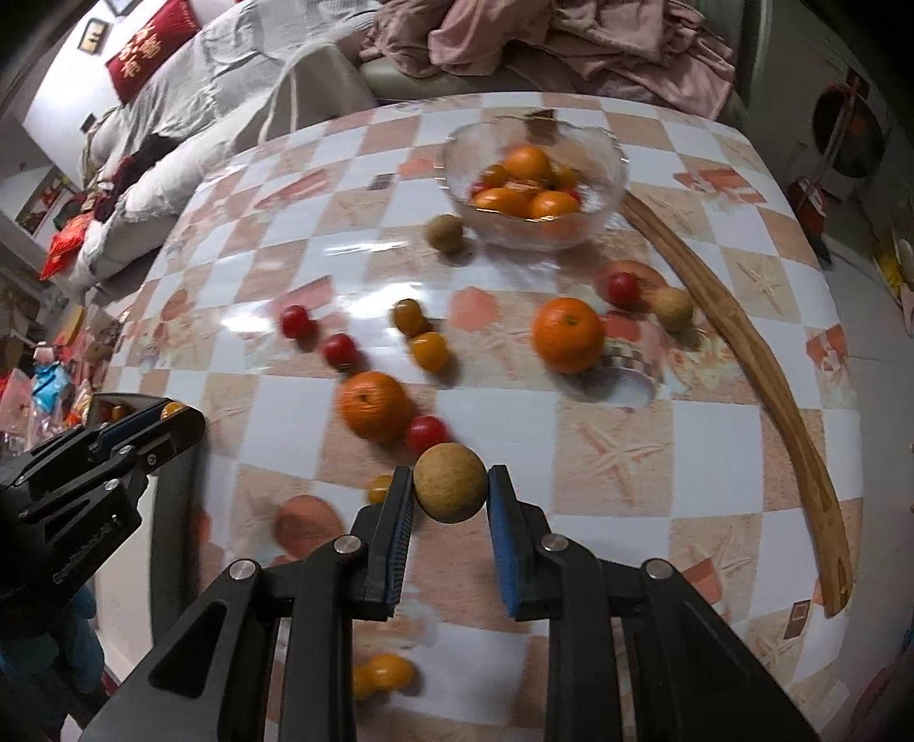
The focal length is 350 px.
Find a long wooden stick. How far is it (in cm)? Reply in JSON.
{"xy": [718, 305], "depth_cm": 16.3}
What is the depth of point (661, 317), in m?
0.170
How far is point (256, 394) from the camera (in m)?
0.220
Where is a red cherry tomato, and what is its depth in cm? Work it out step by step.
Position in the image: (427, 431)
Endpoints: (406, 442), (444, 423)
Span in the image = √((444 - 406)² + (442 - 423)²) = 42 px
Real span ≈ 2.1 cm
Depth = focal length × real span / span in the image = 350 × 2.1 / 42 = 17.5 cm
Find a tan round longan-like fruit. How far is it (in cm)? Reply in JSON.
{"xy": [449, 475], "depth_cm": 10.8}
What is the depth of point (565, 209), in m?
0.180
